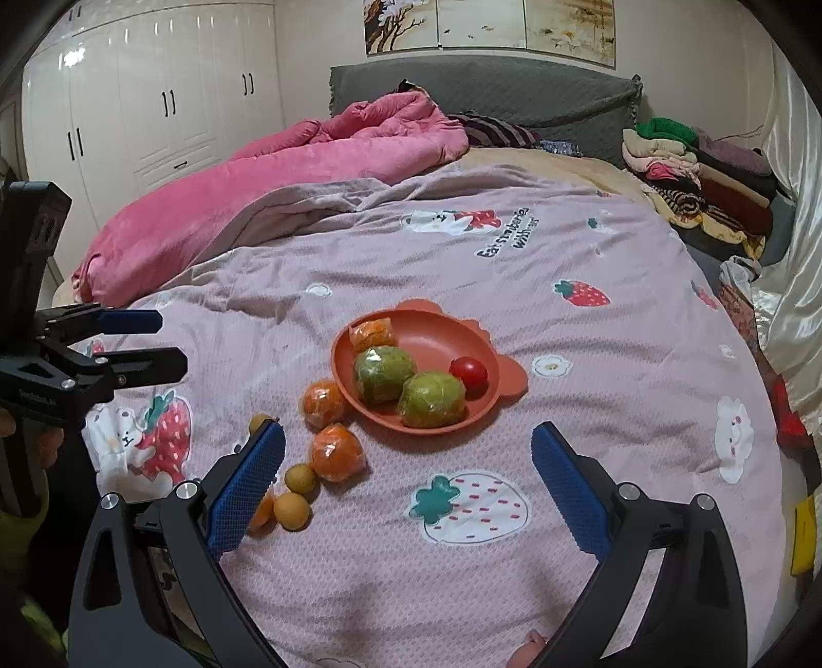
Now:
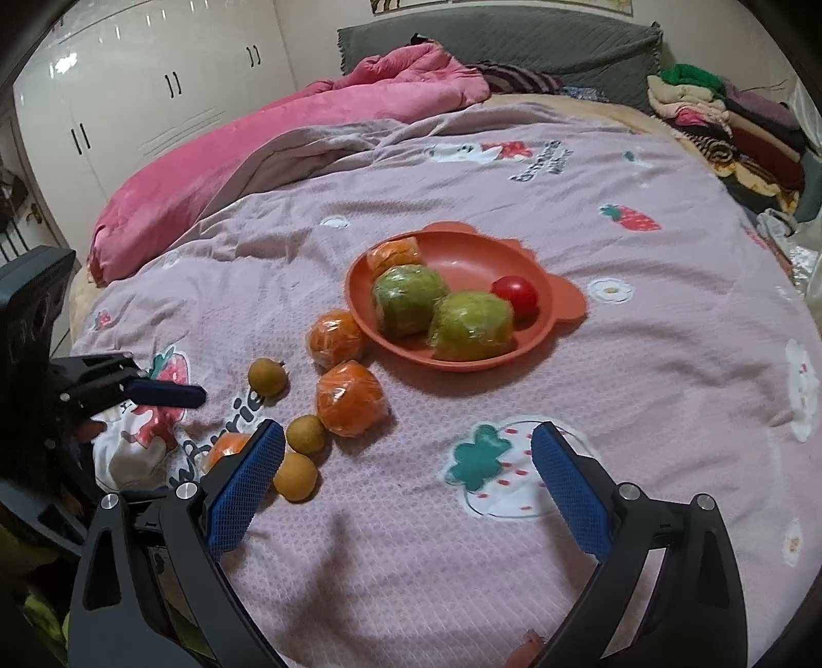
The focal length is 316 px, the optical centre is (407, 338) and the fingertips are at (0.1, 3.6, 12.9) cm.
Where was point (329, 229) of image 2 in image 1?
[315, 298]
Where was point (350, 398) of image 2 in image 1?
[338, 454]
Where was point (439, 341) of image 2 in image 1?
[406, 412]
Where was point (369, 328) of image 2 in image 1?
[351, 397]
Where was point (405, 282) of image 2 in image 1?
[381, 363]
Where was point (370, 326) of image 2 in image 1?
[351, 395]
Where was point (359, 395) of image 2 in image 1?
[346, 451]
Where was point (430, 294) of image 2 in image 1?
[401, 373]
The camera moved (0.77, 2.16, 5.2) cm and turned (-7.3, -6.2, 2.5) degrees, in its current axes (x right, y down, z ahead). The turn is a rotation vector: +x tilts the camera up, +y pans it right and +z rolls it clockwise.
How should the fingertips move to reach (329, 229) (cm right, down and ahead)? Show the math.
Match in image 1: (315, 298)
Lens distortion: too large to triangulate
Depth by eye ≈ 29.1 cm
Right of the camera ≈ -7.6 cm
Down from the camera ≈ -10.7 cm
From the fingertips = (right, down, depth) − fingertips = (-7.6, -10.7, 29.1) − (0.1, 3.6, 12.9) = (-7.7, -14.3, 16.2) cm
Between the fingers? no
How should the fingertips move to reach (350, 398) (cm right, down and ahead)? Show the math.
Match in image 1: (338, 454)
Lens distortion: too large to triangulate
Depth by eye ≈ 15.2 cm
Right of the camera = (x − centre x) × depth / focal length = (350 − 407) × 15.2 / 316 = -2.7 cm
Down from the camera = (y − centre y) × depth / focal length = (398 − 338) × 15.2 / 316 = 2.9 cm
From the fingertips = (right, down, depth) − fingertips = (-2.7, 2.9, 15.2) − (0.1, 3.6, 12.9) = (-2.8, -0.7, 2.3) cm
Between the fingers? no
